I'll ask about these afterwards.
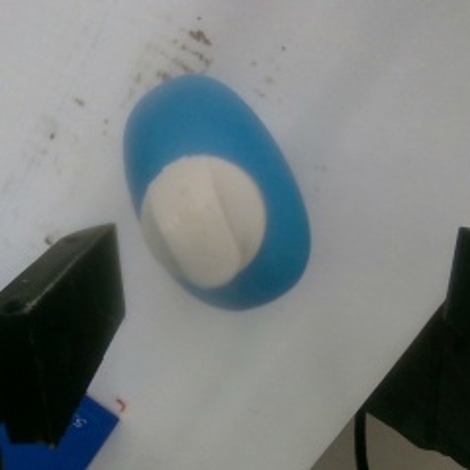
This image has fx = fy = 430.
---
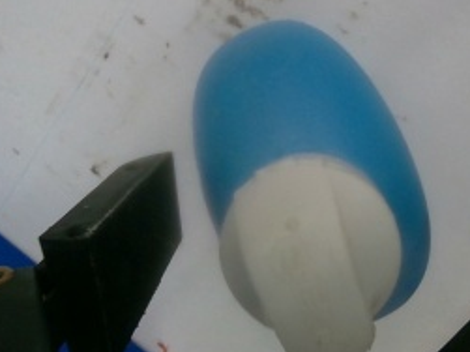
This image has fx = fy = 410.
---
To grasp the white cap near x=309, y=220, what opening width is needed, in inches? 1.2 inches
